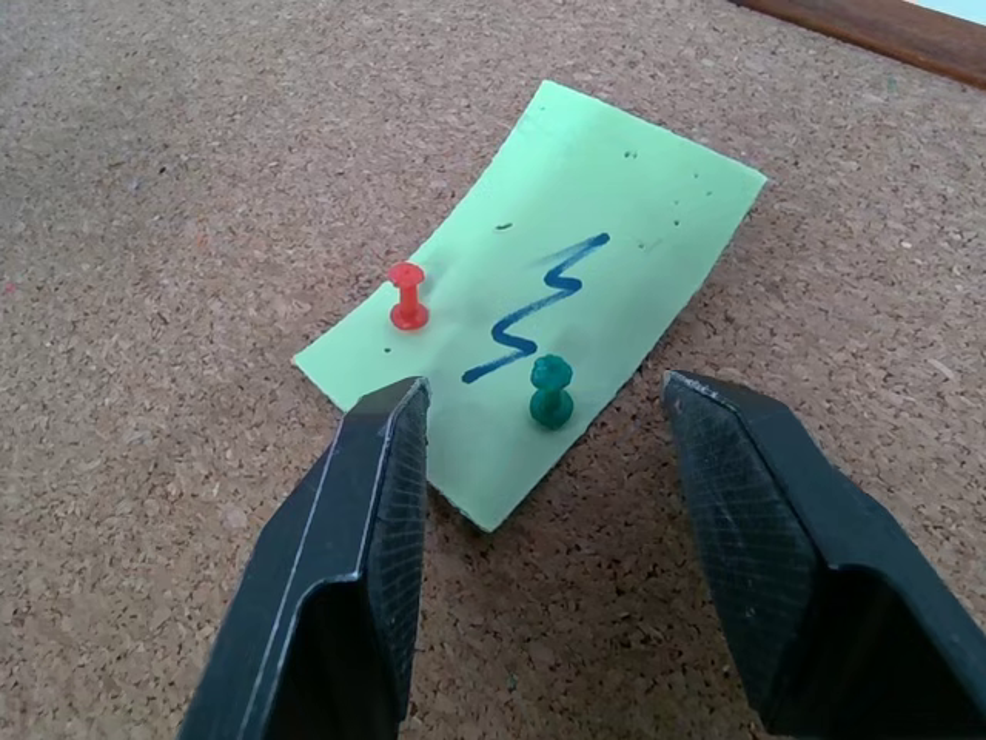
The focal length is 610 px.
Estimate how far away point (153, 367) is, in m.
0.12
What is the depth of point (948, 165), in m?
0.13
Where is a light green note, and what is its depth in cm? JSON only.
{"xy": [583, 170], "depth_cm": 13.5}
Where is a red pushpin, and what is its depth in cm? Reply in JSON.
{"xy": [409, 315], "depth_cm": 12.0}
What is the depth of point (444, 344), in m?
0.12
